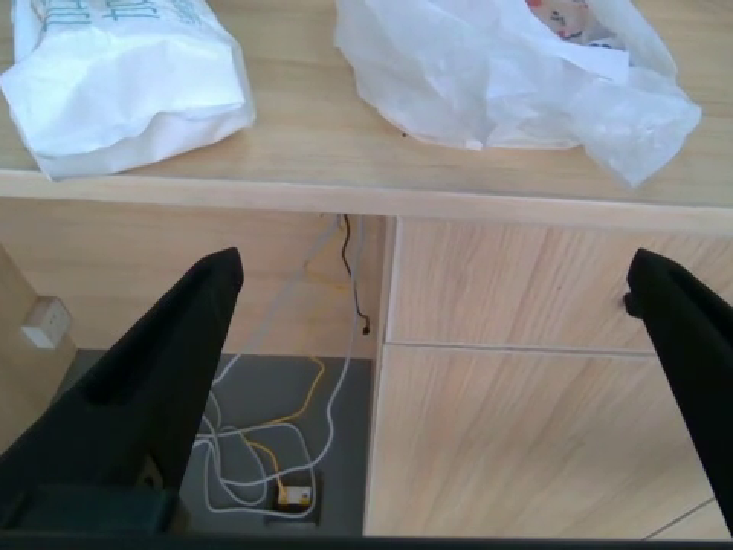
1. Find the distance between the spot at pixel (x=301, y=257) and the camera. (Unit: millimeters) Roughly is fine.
1028 mm
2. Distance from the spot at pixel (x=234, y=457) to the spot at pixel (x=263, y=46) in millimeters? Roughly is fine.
993 mm
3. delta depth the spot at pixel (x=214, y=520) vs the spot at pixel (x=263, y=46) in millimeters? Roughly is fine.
693 mm
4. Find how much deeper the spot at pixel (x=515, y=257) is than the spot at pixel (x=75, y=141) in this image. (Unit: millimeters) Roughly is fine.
64 mm
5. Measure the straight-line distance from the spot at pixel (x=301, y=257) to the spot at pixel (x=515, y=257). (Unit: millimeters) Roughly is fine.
742 mm
